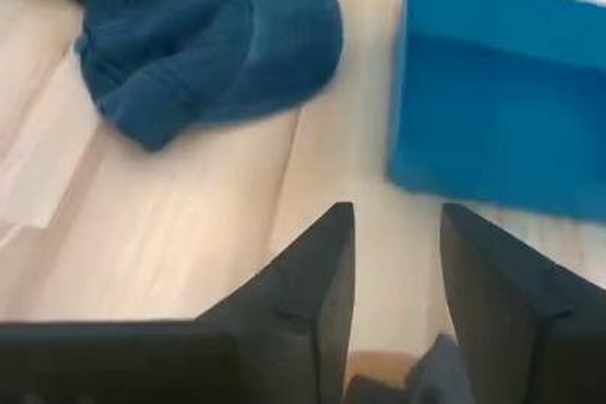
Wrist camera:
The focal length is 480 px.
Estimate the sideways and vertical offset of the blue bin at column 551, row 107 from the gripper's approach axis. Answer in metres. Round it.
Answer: Shift 0.17 metres right and 0.07 metres down.
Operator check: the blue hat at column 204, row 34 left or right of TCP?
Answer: Hmm, left.
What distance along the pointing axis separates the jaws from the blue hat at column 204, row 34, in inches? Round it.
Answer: Around 10 inches to go.
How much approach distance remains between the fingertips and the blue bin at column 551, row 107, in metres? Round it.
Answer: 0.32 metres or so.
